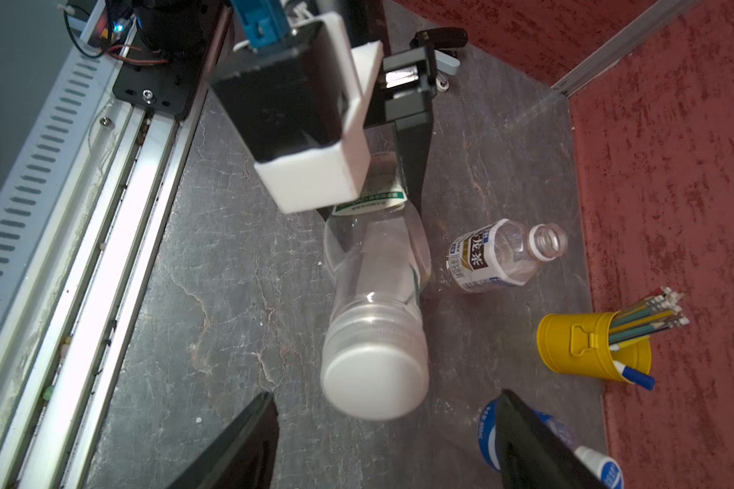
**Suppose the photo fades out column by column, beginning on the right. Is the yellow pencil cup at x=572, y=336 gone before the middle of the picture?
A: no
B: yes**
B

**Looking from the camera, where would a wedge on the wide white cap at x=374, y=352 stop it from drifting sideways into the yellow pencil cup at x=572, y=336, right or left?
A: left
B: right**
B

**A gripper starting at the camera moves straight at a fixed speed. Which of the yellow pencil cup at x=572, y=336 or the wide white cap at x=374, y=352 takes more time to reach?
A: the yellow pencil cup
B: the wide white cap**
A

